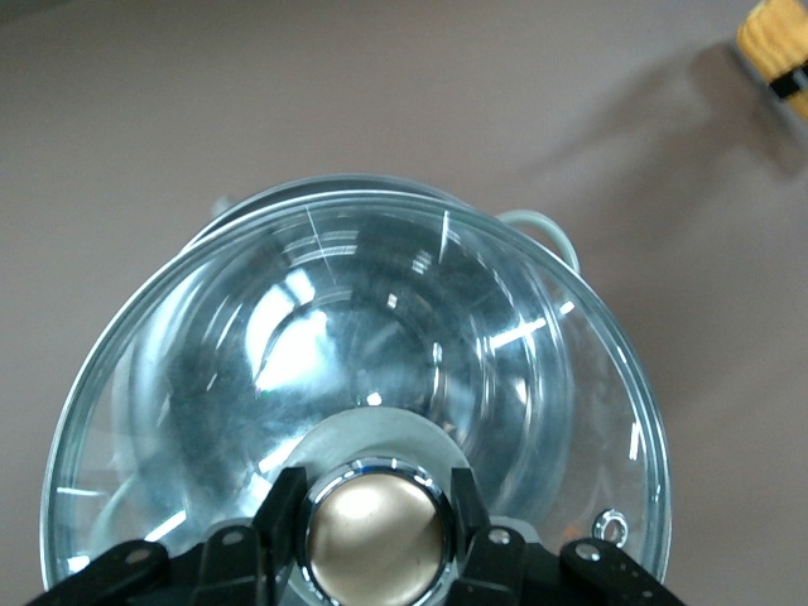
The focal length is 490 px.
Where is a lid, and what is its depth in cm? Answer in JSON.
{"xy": [326, 302], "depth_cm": 21.8}
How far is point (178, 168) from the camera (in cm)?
37.7
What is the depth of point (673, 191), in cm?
45.1
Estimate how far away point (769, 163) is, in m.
0.471
